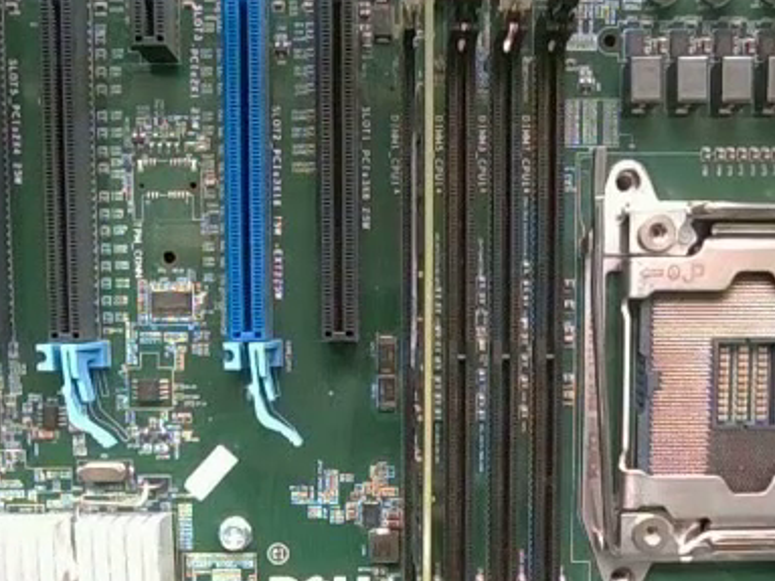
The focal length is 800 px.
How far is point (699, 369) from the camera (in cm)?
18.7
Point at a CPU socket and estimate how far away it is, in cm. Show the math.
Position in the image: (743, 328)
Opposite edges: (741, 202), (743, 558)
Span in the image = sqrt((743 - 741)^2 + (558 - 202)^2) = 356 px
Actual span: about 8.4 cm
Distance = focal length * actual span / span in the image = 800 * 8.4 / 356 = 18.9 cm
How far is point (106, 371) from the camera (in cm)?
18.9
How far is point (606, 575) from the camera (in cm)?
19.2
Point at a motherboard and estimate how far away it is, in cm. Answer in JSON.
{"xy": [397, 247], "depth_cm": 18.7}
